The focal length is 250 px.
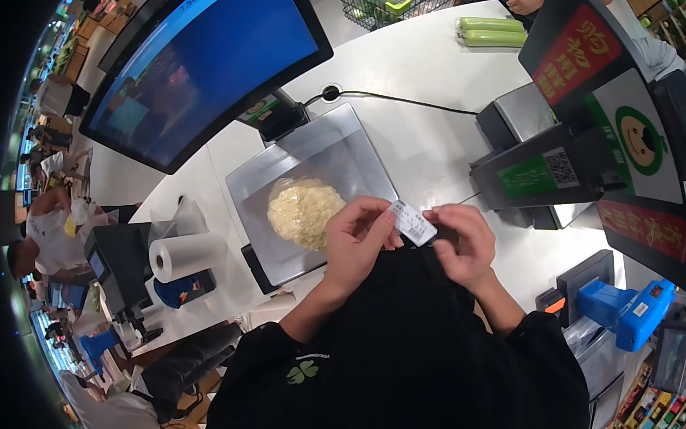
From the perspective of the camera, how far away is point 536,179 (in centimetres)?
30.7

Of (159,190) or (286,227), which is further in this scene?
(159,190)

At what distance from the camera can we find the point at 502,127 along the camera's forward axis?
46.9 centimetres

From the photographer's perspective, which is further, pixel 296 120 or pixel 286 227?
pixel 296 120

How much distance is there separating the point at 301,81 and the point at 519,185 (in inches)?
25.01

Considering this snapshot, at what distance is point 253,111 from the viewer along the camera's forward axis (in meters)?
0.489

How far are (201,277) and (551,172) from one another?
0.912m

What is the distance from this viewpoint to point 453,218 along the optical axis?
259mm

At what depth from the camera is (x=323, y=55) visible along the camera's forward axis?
0.332 metres

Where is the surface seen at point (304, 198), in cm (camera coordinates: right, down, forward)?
(-7.0, -2.9, 45.9)

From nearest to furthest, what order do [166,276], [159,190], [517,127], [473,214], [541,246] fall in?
[473,214], [517,127], [166,276], [541,246], [159,190]

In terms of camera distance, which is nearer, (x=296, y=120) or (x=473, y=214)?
(x=473, y=214)

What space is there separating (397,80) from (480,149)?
0.993ft

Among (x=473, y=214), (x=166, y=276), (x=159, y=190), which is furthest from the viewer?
(x=159, y=190)

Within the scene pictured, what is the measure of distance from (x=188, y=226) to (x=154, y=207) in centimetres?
23.9

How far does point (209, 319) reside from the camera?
2.599 ft

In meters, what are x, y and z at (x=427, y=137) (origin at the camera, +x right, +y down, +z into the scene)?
(0.220, -0.204, 0.616)

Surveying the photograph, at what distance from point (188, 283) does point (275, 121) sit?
0.558 meters

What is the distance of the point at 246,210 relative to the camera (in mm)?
580

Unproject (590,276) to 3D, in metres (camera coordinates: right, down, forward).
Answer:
(0.727, 0.197, 0.457)

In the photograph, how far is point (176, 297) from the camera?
65.6 cm

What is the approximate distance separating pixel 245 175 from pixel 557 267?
3.045ft

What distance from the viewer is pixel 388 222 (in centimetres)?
27.1
